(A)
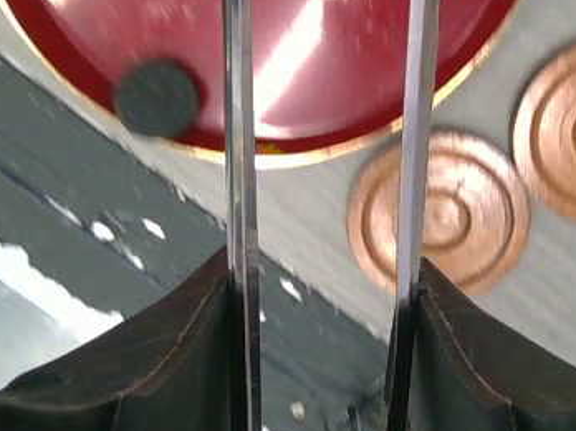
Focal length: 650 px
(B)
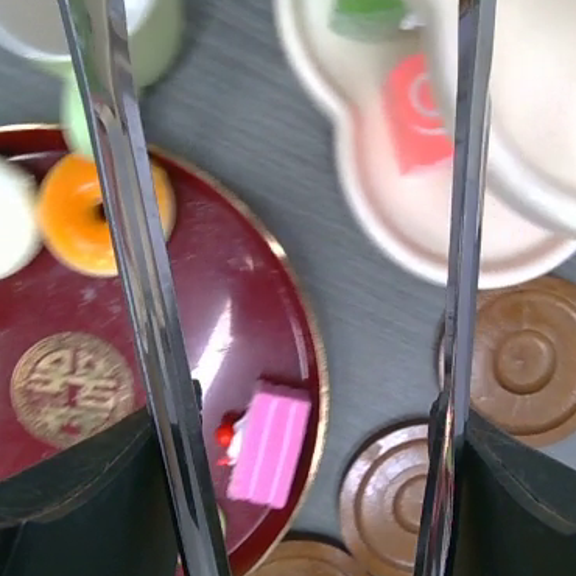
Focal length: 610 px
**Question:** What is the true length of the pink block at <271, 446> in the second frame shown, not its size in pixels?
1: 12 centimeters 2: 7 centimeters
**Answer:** 2

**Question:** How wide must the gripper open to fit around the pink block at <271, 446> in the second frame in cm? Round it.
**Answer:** 4 centimeters

